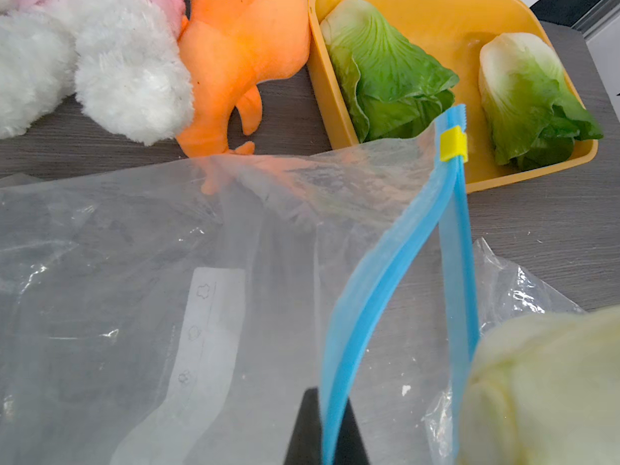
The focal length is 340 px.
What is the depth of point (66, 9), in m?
0.244
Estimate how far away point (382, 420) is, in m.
0.301
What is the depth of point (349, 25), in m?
0.313
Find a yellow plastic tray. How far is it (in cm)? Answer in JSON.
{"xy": [448, 18], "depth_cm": 45.3}
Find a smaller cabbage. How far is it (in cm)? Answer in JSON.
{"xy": [536, 114], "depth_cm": 37.2}
